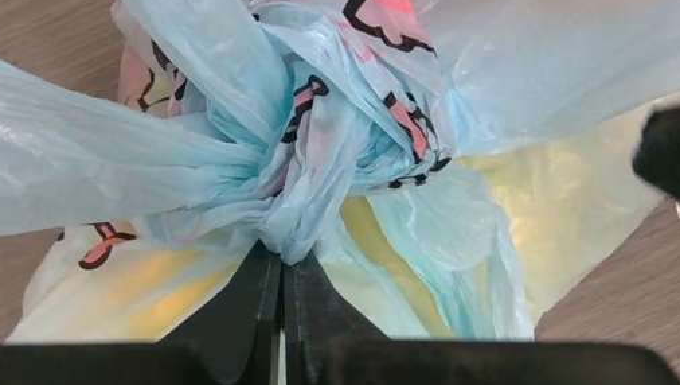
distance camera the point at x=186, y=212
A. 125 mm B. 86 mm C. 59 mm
A
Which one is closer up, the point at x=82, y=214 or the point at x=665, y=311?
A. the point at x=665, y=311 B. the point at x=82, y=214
B
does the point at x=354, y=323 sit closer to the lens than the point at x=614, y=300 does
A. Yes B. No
A
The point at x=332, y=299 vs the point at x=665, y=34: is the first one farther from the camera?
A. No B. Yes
A
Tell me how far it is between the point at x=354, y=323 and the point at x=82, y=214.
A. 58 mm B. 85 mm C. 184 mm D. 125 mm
A
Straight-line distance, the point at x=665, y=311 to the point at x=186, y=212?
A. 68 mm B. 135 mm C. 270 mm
C
